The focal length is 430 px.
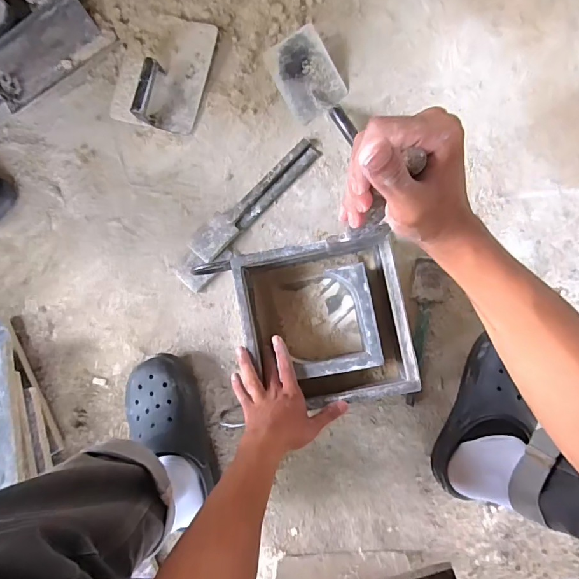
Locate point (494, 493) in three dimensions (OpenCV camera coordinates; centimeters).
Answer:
(26.5, 26.3, 54.5)

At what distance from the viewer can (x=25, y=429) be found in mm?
660

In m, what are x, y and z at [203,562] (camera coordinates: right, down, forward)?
(-0.063, 0.198, 0.307)

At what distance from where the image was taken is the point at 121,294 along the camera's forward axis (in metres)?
0.75

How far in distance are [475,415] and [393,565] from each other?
252mm

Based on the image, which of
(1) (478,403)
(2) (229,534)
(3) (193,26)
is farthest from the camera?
(3) (193,26)

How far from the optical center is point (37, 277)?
776 mm

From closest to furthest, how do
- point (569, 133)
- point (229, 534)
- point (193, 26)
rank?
point (229, 534), point (569, 133), point (193, 26)

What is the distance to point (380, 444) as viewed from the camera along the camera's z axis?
0.69 m

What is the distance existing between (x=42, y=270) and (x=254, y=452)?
1.890ft

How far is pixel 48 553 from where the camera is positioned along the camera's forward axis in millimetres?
281

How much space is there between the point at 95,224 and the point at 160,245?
135mm

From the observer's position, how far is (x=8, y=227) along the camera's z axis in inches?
31.81

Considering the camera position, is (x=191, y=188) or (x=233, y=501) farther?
(x=191, y=188)

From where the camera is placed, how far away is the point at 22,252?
80.0 centimetres

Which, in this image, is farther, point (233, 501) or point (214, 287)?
point (214, 287)

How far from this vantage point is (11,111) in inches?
32.81

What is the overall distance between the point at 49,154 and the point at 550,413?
0.90 m

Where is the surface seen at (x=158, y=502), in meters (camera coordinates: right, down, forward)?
(-0.153, 0.249, 0.495)

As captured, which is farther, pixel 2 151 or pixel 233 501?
pixel 2 151

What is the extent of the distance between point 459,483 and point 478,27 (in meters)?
0.76

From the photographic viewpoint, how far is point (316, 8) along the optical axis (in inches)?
31.33

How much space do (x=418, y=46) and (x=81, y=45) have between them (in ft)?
2.07
